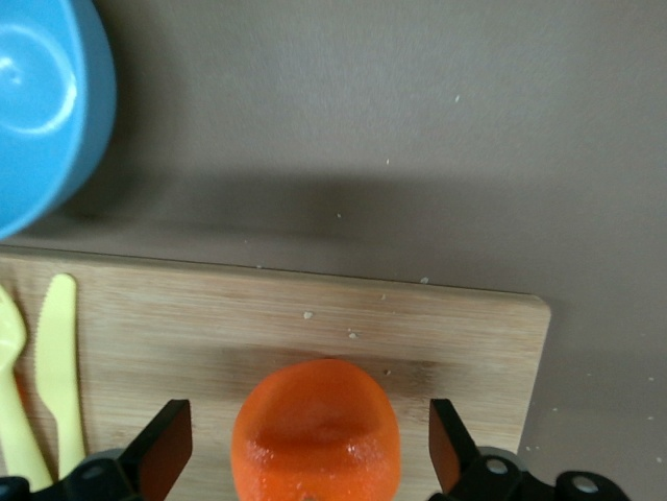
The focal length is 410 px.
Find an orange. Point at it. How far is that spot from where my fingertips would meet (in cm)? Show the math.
Where the fingertips would meet: pixel (311, 407), depth ≈ 16.4 cm
Orange: pixel (316, 432), depth ≈ 15.2 cm
Ahead = object depth - fingertip depth = 15.2 - 16.4 = -1.2 cm
Right of the fingertips ≈ 0.3 cm
Down from the fingertips ≈ 0.5 cm
Distance = sqrt(ahead^2 + right^2 + down^2) = sqrt((-1.2)^2 + 0.3^2 + 0.5^2) = 1.3 cm
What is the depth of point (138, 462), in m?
0.11
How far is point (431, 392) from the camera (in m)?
0.20
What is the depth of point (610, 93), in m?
0.18
